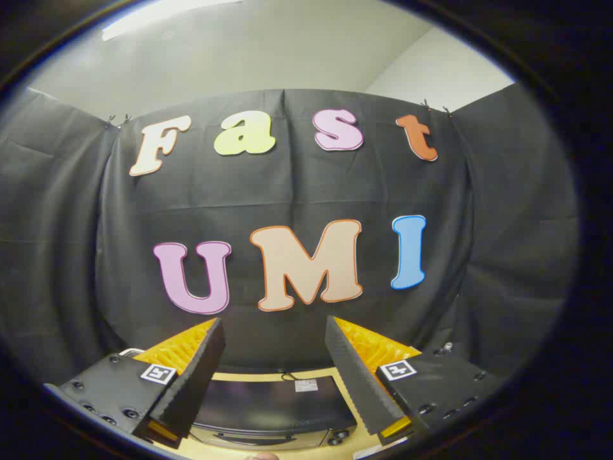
Q: So how far away from us is the surface at 413,147 in this picture?
a. 79 centimetres
b. 42 centimetres
c. 149 centimetres
d. 279 centimetres
A: a
Q: What's the depth to the surface at 203,233?
a. 61 centimetres
b. 34 centimetres
A: a
Q: Which is nearer in depth, the surface at 147,320 or the surface at 276,102?
a. the surface at 147,320
b. the surface at 276,102
A: a
Q: For the log: distance between the surface at 273,121 and the surface at 288,266?
a. 62 centimetres
b. 31 centimetres
A: a
Q: Roughly how far is the surface at 203,233 from the surface at 276,102 in the actual scene?
a. 118 centimetres
b. 203 centimetres
c. 69 centimetres
A: c
Q: In this picture, how far from the camera is the surface at 288,266?
a. 18 centimetres
b. 63 centimetres
c. 10 centimetres
d. 34 centimetres
A: b
